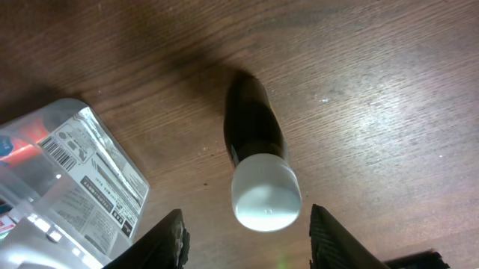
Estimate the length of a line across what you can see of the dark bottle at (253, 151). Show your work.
True span ≈ 2.9 cm
Endpoints: (230, 154), (286, 147)
Apparent span = √((286 − 230)² + (154 − 147)²) = 56 px
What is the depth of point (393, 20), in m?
0.167
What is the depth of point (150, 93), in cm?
19.1
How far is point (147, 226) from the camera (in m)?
0.267
